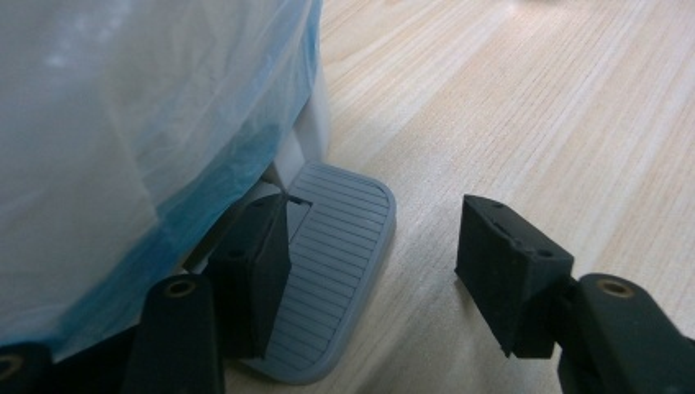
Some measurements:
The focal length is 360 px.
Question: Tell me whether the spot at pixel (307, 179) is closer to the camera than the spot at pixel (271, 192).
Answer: no

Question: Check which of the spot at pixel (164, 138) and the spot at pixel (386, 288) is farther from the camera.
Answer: the spot at pixel (386, 288)

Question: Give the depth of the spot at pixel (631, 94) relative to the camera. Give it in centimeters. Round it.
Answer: 15 centimeters

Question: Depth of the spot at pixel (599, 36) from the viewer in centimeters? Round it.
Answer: 17 centimeters

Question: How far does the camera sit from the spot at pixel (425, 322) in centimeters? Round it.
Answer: 11 centimeters

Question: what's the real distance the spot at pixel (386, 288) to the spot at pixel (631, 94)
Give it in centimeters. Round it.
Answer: 13 centimeters

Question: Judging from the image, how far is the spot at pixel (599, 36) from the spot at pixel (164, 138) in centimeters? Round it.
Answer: 20 centimeters

